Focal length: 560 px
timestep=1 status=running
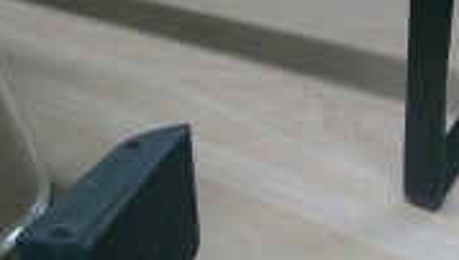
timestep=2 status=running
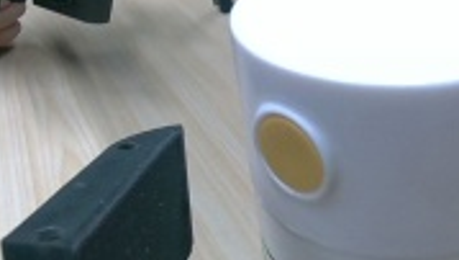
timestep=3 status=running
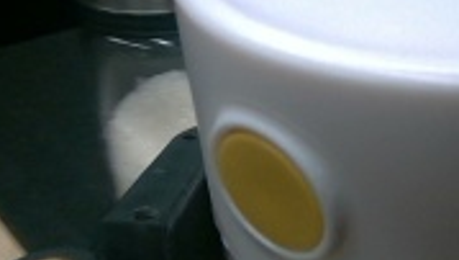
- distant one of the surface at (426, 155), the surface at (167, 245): The surface at (167, 245)
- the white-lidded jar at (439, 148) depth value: 5 centimetres
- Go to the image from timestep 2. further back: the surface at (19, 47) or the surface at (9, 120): The surface at (19, 47)
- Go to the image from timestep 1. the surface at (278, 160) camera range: 14 centimetres
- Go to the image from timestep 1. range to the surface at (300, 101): 16 centimetres
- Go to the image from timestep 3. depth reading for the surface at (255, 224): 7 centimetres
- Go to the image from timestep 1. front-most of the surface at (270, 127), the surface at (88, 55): The surface at (270, 127)
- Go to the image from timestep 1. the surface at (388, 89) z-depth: 16 centimetres
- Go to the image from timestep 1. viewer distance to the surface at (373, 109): 15 centimetres
